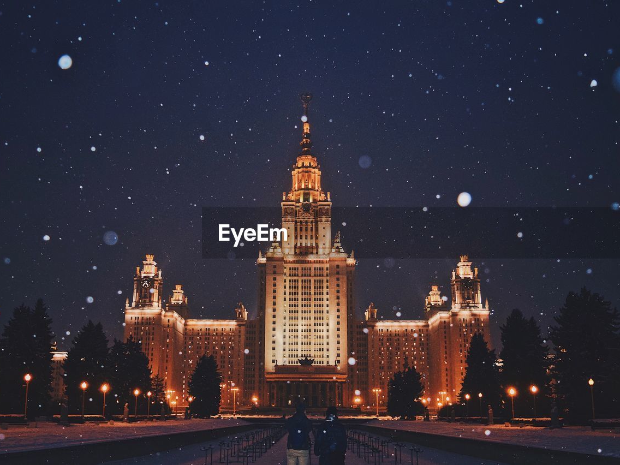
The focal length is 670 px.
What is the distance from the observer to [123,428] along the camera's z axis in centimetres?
5433

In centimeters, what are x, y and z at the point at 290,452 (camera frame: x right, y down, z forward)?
(-58, 655, 1984)

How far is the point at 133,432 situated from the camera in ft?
146

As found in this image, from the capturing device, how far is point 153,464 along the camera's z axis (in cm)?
2769

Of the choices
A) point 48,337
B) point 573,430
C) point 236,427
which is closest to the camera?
point 573,430

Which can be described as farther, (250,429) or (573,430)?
(250,429)

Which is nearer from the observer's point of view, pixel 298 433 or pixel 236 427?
pixel 298 433

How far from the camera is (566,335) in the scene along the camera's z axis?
6021 centimetres

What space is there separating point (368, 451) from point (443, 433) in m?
8.74

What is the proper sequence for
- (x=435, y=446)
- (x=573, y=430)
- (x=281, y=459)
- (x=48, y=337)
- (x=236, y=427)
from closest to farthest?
(x=281, y=459)
(x=435, y=446)
(x=573, y=430)
(x=236, y=427)
(x=48, y=337)

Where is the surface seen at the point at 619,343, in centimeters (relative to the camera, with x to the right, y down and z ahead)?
(2698, 963, 5832)

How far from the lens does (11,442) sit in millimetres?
29671

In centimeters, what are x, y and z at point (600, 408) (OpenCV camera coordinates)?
(2547, 1541, 5857)

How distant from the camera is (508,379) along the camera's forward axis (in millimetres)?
74801

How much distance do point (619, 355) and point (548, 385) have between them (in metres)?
17.2

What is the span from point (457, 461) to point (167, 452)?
1591 cm

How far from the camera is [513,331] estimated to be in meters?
77.7

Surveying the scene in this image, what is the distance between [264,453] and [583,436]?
19086 mm

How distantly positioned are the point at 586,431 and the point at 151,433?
30.8 meters

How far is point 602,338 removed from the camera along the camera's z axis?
58.6m

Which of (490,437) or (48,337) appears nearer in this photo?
(490,437)

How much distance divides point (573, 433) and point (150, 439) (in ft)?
94.3

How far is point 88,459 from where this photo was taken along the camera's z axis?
24.9m
